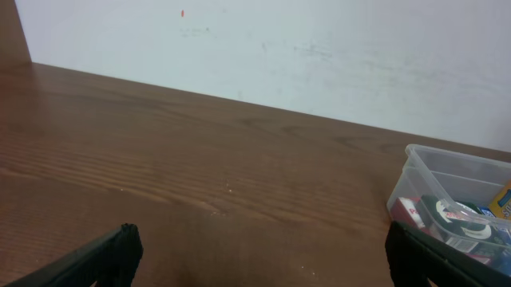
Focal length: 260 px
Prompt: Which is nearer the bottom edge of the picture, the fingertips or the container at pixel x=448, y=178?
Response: The fingertips

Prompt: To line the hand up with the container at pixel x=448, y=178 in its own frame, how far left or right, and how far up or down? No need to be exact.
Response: 0.27 m right / 0.13 m down

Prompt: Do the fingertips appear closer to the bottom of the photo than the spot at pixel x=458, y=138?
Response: Yes

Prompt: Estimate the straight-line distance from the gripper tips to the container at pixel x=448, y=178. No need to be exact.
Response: About 0.38 m

